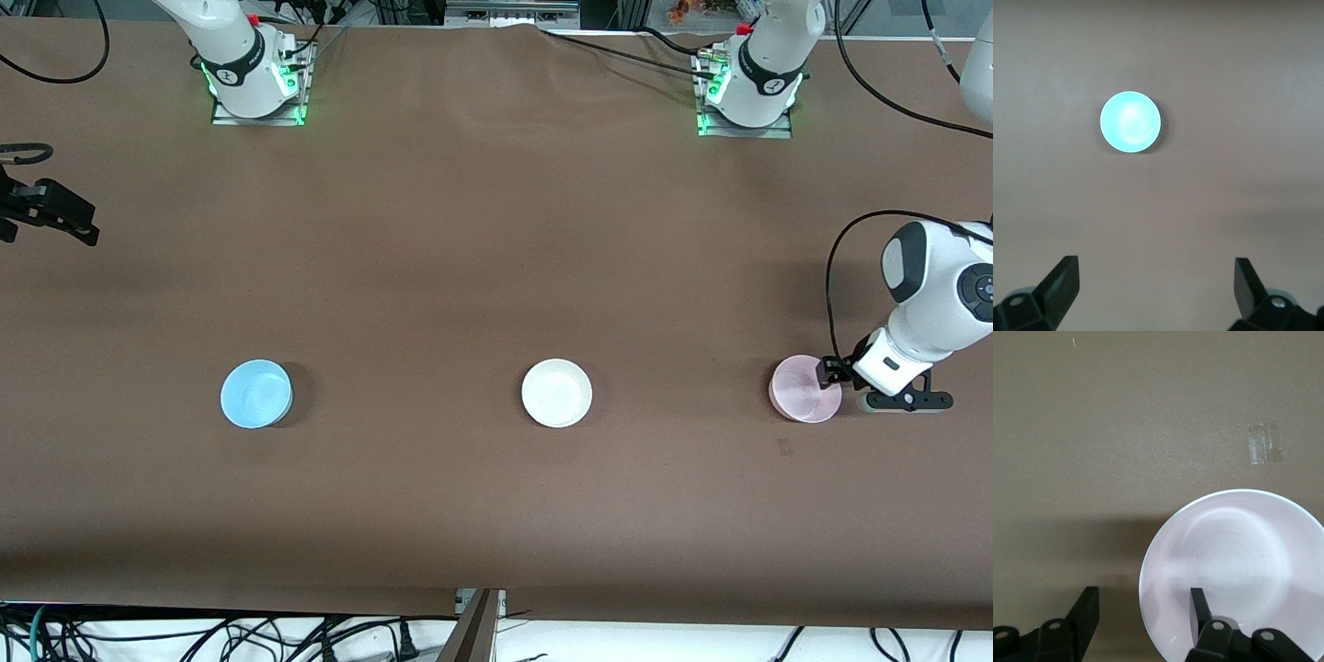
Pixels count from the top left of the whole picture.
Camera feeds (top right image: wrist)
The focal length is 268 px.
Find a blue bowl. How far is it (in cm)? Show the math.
Position in the image: (1130, 121)
Edges: (1130, 91), (1130, 152)
Size in the image = 152 - 91 = 61 px
Real size ~ 12.3 cm
Depth = focal length * real size / size in the image = 268 * 12.3 / 61 = 54.0 cm
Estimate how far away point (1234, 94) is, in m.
0.56
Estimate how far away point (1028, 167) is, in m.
0.58
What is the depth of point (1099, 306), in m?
0.63
